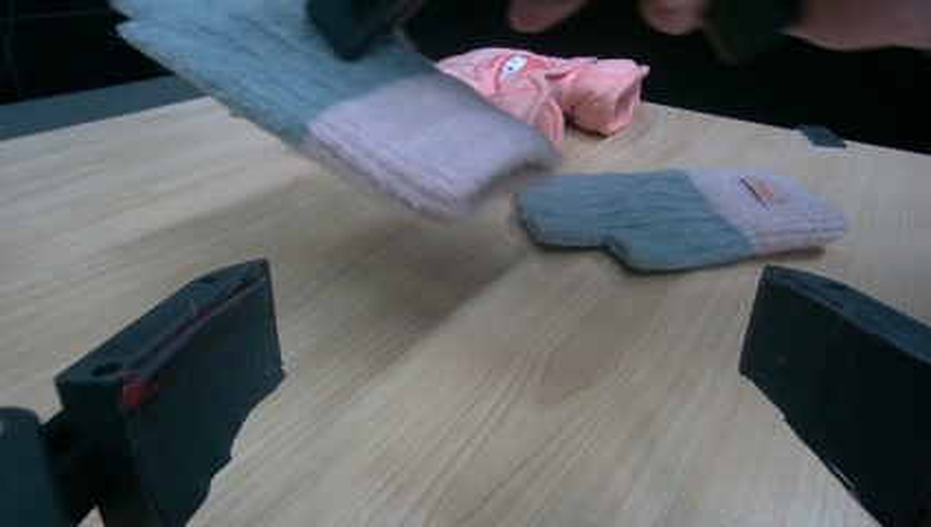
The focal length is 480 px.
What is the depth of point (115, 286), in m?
0.219
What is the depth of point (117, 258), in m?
0.239
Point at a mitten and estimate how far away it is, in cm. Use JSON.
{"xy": [677, 220], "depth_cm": 25.0}
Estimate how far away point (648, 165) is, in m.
0.331
